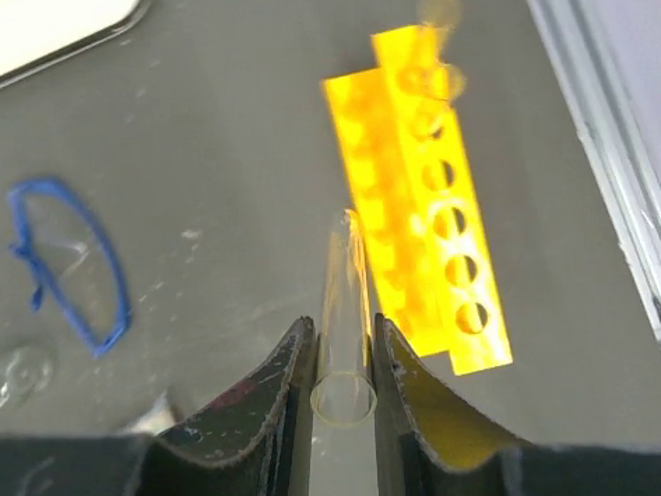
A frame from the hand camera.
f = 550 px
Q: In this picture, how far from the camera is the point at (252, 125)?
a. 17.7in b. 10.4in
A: a
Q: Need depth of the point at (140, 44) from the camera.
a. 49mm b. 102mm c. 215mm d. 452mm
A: d
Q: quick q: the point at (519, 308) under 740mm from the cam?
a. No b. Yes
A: b
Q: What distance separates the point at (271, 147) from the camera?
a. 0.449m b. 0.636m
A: a
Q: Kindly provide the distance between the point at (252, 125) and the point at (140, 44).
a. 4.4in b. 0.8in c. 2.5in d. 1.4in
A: a
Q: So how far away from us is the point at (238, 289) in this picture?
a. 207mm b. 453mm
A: b
